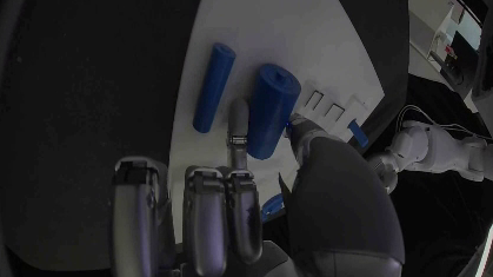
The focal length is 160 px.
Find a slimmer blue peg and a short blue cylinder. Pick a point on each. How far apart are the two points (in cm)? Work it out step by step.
Slimmer blue peg: pixel (212, 87), depth ≈ 8.7 cm
Short blue cylinder: pixel (268, 110), depth ≈ 10.6 cm
Offset across the image ≈ 3.5 cm
Depth offset = 10.6 − 8.7 = 1.9 cm
Straight-line distance = √(offset across the image² + depth offset²) = √(3.5² + 1.9²) = 4.0 cm
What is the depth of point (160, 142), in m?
0.114
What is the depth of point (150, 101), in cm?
8.9
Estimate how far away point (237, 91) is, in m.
0.117
